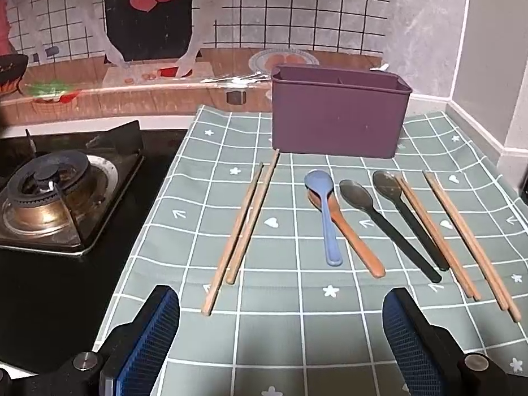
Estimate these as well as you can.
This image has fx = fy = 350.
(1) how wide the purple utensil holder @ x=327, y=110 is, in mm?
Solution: 178 millimeters
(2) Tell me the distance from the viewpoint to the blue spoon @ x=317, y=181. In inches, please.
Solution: 15.6 inches
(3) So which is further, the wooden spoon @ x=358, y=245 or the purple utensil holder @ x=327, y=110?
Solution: the purple utensil holder
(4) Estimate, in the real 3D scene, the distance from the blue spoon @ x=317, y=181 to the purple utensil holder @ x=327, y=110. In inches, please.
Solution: 4.2 inches
